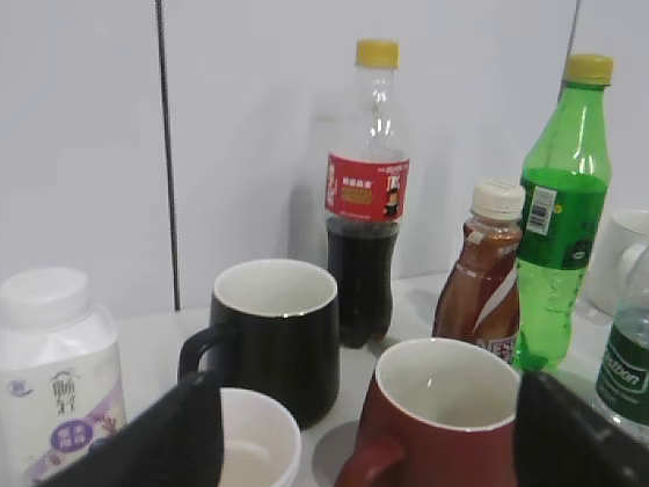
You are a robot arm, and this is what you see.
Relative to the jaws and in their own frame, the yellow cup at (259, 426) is forty-seven millimetres left, ninety-six millimetres down and one hundred nineteen millimetres forward.
